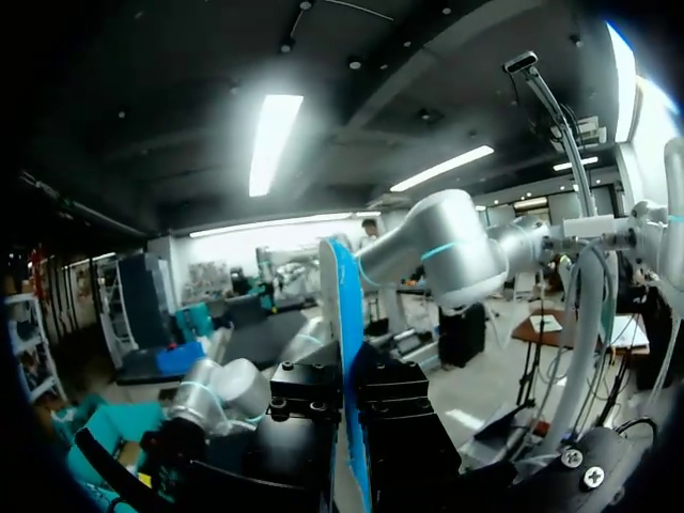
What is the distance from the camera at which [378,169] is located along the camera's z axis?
417.0 centimetres

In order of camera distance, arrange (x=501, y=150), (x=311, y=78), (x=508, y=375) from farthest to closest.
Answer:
1. (x=501, y=150)
2. (x=311, y=78)
3. (x=508, y=375)

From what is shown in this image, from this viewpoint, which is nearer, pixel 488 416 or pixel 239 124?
pixel 488 416

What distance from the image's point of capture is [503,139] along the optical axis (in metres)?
3.00

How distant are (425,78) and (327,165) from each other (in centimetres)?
234.5

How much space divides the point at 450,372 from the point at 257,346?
172.1cm

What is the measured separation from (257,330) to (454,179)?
5.18 m

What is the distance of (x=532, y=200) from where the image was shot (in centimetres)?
403.6

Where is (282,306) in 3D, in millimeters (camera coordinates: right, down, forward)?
(-808, 528, 2641)

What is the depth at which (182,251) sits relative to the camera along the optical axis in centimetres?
430.0

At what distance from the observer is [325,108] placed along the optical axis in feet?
7.54

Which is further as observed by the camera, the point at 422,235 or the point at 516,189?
the point at 516,189

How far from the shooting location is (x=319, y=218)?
5.43m

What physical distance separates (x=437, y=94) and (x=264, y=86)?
2.04m

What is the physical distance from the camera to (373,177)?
15.040 ft

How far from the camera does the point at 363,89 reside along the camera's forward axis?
1.92 meters

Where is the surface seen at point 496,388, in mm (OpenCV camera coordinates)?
(1207, 1030, 1347)

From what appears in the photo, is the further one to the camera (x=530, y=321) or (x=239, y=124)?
(x=239, y=124)

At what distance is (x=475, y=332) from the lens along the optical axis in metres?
1.90

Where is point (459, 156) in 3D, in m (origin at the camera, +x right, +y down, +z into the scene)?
(1.863, -1.801, 3.205)

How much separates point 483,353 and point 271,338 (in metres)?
2.10

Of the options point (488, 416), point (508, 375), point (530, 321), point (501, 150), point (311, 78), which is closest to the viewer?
point (530, 321)

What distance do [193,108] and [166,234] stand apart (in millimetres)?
3700
